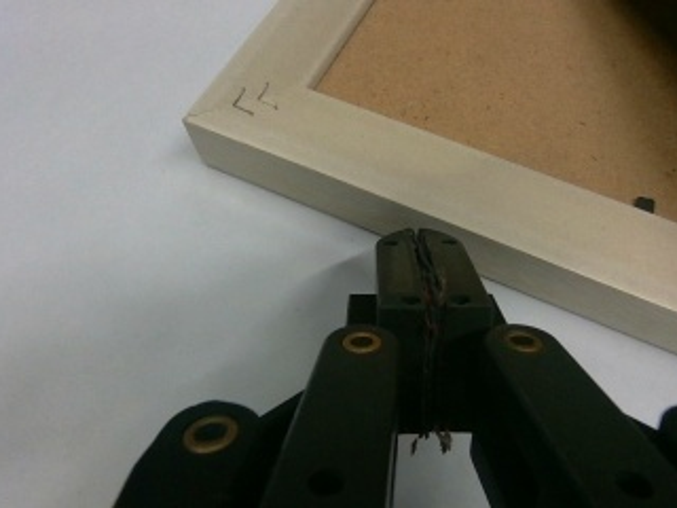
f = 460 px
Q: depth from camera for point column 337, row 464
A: 5.0 centimetres
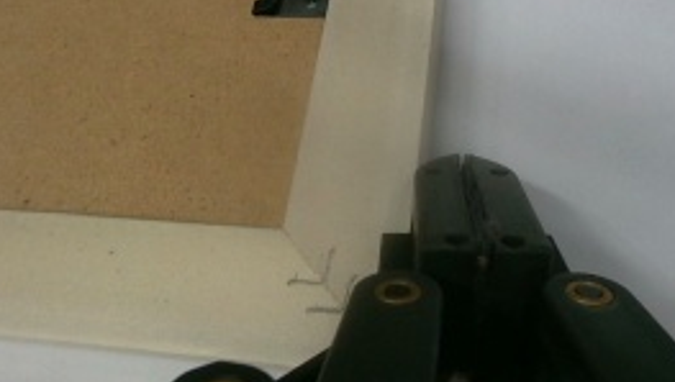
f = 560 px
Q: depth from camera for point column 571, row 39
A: 12.4 centimetres
